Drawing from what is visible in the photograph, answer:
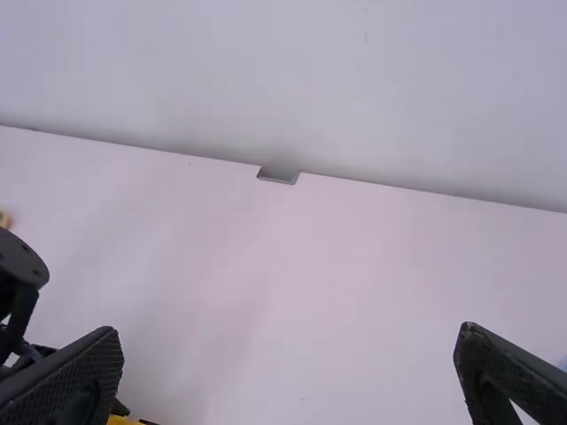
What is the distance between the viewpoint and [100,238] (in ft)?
1.62

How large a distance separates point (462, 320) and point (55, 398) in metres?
0.39

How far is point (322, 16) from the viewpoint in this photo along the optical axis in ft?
1.29

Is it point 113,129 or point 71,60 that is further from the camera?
point 113,129

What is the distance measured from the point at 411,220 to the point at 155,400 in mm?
372

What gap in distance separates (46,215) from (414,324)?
1.794 ft

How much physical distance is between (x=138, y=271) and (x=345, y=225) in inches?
11.02

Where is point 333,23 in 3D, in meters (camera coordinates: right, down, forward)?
(0.056, -0.222, 0.396)

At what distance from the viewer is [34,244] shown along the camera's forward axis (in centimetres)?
49.5

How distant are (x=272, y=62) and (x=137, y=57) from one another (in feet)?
0.71

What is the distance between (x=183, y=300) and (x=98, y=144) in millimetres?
404

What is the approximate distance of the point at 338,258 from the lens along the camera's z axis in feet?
1.43

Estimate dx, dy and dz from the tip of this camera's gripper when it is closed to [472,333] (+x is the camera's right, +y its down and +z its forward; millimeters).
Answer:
(46, -6, -9)

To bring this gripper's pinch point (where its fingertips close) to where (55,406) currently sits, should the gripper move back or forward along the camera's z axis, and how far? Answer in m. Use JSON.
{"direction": "back", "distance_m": 0.025}

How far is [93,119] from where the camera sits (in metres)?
0.65

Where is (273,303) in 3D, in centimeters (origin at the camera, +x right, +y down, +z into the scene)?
(-1.3, 10.1, 40.4)

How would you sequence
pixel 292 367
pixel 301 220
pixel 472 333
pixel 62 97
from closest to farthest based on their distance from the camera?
pixel 472 333 → pixel 292 367 → pixel 301 220 → pixel 62 97

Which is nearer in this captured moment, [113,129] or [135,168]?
[135,168]

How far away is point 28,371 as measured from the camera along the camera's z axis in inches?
2.69

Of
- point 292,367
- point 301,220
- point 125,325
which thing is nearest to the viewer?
point 292,367

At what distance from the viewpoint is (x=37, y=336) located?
0.40 m

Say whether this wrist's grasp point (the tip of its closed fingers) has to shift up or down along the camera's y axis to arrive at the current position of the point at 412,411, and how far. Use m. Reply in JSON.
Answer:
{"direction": "down", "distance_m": 0.145}

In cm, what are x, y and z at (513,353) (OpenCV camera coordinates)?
(4.8, 2.9, 7.2)

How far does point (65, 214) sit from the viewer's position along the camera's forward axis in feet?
1.74

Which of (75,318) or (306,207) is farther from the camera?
(306,207)

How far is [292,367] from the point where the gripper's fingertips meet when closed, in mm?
286

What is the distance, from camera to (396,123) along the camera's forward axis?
0.46 meters
